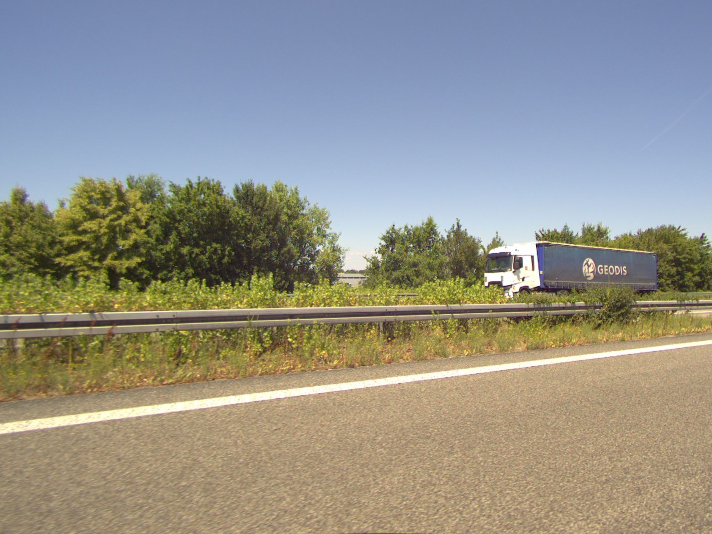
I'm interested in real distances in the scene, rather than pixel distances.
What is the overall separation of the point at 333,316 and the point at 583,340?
541 cm

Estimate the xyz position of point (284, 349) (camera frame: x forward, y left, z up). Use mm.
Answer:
(7583, 1216, -1354)

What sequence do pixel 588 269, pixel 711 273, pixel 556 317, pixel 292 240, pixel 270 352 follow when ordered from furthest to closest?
1. pixel 711 273
2. pixel 292 240
3. pixel 588 269
4. pixel 556 317
5. pixel 270 352

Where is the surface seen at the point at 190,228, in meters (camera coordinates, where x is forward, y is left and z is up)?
(28.21, 10.26, 2.32)

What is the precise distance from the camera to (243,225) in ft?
100

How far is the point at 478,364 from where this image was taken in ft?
22.1

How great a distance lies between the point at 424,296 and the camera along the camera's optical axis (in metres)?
9.45

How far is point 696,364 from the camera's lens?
6966 millimetres

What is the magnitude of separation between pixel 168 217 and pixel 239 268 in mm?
5291

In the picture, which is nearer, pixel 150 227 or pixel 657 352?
pixel 657 352

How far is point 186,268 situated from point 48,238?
7.22 m

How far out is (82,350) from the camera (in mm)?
7070

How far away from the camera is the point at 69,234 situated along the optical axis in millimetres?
26386

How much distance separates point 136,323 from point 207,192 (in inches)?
998

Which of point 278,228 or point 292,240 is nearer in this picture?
point 278,228

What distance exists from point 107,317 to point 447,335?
5417mm

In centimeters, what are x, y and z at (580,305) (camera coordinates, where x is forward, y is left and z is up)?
(1142, -605, -100)

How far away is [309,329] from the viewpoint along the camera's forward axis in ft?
25.6

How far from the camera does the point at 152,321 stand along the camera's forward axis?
22.2ft

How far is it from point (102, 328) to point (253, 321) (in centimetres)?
212

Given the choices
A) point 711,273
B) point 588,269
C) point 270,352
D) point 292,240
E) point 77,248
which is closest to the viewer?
point 270,352

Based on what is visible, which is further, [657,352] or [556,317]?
[556,317]

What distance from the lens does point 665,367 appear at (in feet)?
21.7
